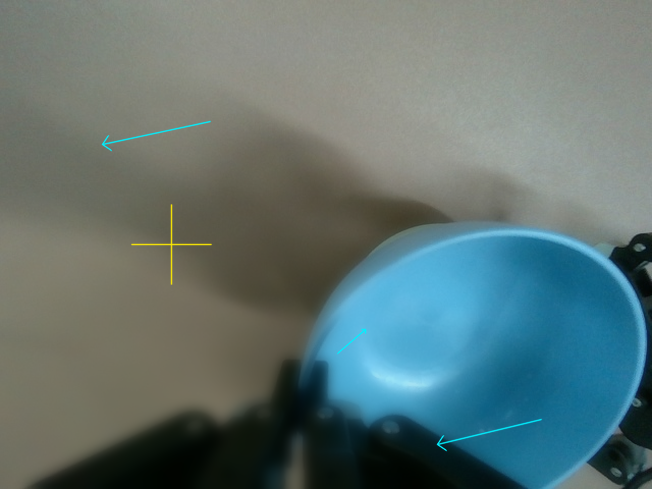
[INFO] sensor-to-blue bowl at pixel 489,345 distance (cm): 19
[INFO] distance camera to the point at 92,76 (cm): 24
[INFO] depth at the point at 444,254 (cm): 17
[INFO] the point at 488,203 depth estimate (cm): 30
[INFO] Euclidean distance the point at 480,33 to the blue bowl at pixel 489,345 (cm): 19
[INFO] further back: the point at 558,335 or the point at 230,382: point at 230,382
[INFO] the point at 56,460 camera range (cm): 35
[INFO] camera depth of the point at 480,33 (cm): 25
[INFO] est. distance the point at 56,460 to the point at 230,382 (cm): 18
